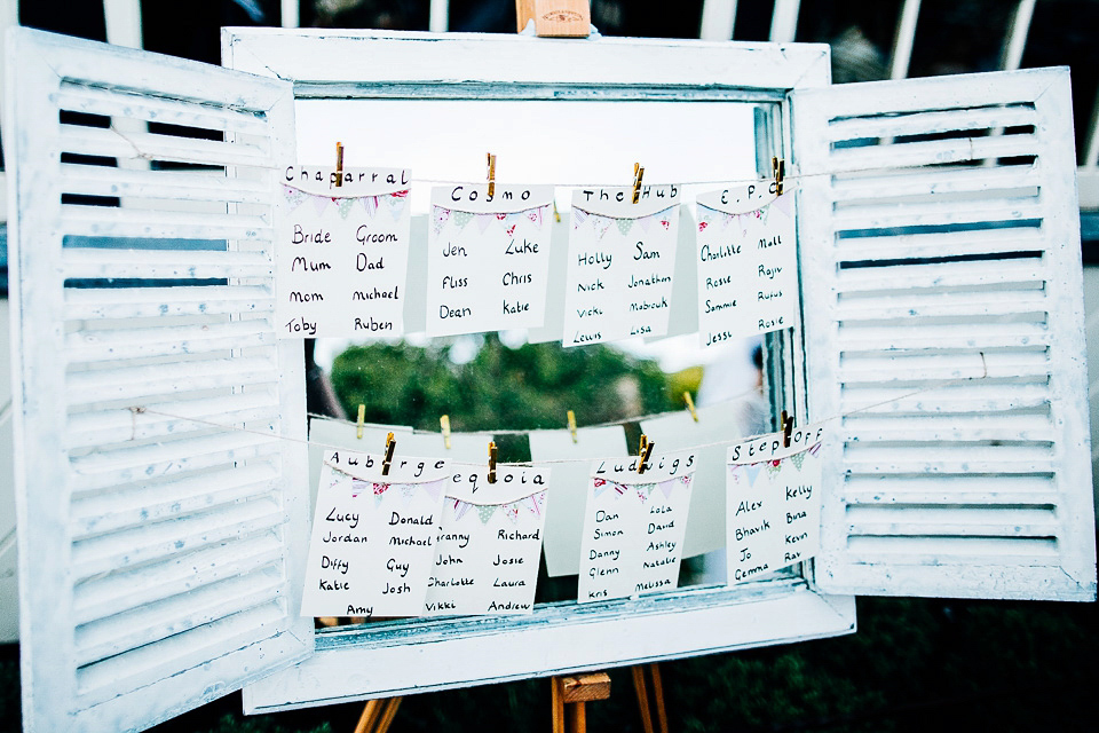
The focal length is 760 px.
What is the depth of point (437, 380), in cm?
73.3
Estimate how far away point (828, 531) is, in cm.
72.0
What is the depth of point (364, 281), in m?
0.616
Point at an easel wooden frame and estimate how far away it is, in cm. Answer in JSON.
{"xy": [570, 620], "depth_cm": 69.5}
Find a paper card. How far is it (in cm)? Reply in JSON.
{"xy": [341, 253], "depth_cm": 61.0}
